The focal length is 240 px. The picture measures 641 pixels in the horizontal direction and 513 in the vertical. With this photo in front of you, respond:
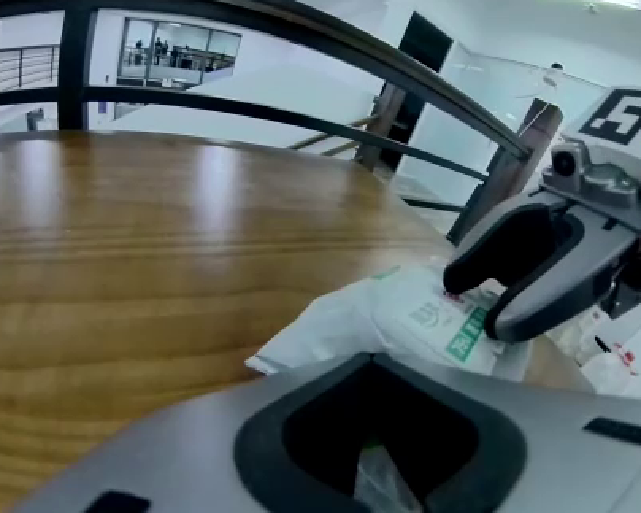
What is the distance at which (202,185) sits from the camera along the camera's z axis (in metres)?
0.264

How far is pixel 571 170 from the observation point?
0.321ft

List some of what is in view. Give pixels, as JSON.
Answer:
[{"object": "wooden table", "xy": [89, 261]}]

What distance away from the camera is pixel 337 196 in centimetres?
34.5

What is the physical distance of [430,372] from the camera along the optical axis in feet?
0.264

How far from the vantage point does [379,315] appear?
12.9 cm

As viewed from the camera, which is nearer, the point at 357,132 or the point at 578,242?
the point at 578,242

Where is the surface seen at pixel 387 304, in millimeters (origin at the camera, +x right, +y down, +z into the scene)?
(39, 29, 136)

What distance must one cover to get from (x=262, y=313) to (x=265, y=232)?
0.093 m

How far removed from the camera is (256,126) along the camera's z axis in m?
1.765

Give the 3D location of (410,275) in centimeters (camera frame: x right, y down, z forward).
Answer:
(6.3, 1.4, 16.1)

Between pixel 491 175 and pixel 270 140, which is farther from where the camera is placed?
pixel 270 140

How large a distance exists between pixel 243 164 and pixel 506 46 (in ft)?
14.214

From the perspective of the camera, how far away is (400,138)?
3682mm

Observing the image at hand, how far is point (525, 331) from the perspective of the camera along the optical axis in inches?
3.53

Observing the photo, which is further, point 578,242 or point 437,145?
point 437,145

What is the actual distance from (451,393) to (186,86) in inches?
297.43

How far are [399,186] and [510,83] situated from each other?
2.308 m
